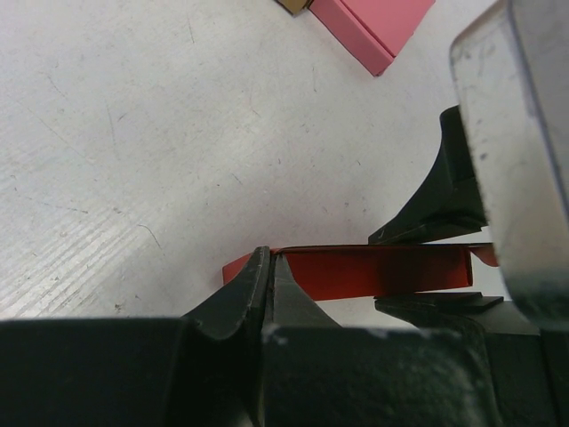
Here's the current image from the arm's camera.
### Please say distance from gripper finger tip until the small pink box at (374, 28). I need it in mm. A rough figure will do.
229 mm

